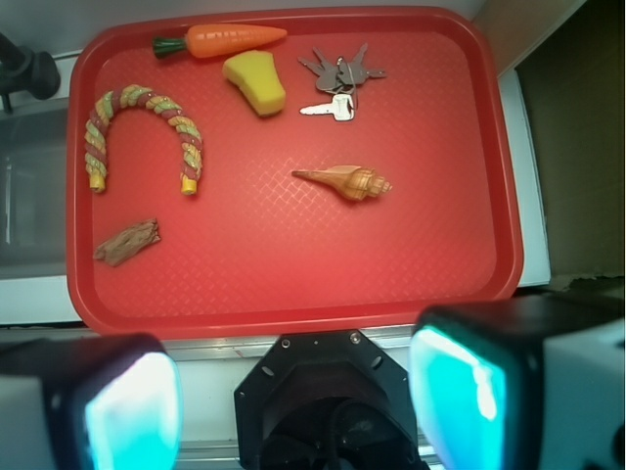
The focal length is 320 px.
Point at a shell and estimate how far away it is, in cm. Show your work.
Location: (351, 180)
Edges: (341, 165), (341, 195)
Apparent size = 195 - 165 = 30 px
True size ≈ 2.7 cm
Depth = focal length * true size / apparent size = 320 * 2.7 / 30 = 28.8 cm
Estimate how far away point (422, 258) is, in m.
0.298
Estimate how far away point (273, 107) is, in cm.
28.2
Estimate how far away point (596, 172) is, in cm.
24.6
